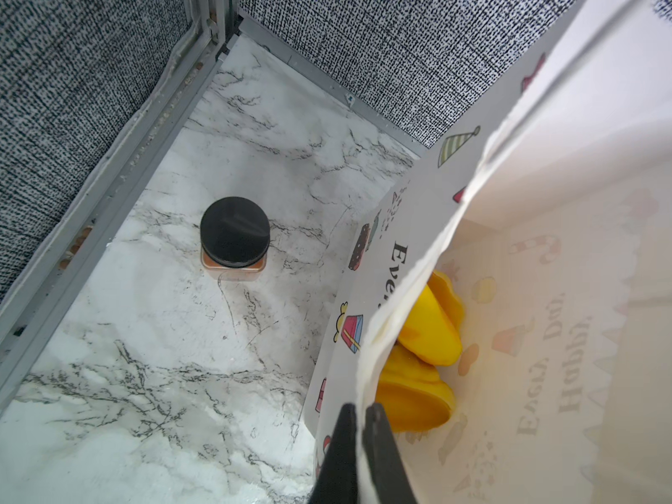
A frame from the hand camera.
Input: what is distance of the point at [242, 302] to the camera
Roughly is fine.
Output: Roughly 277 millimeters from the viewpoint.
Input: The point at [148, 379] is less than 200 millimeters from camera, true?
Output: No
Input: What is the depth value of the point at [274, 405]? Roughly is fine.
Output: Estimated at 272 millimeters.
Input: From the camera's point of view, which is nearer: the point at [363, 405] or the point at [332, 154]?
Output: Closer: the point at [363, 405]
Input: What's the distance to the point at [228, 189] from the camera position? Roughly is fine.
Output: Roughly 291 millimeters.
